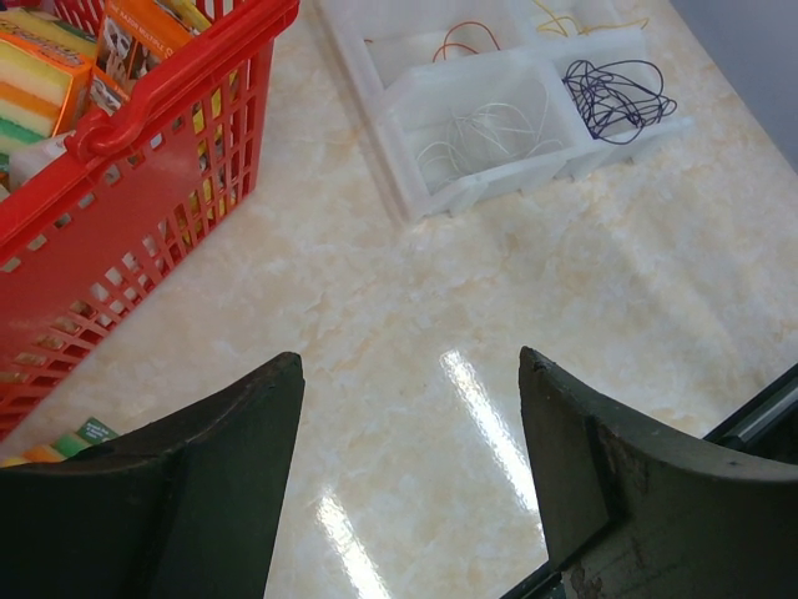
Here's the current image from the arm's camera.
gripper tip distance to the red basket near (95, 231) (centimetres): 22.9
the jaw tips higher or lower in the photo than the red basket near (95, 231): lower
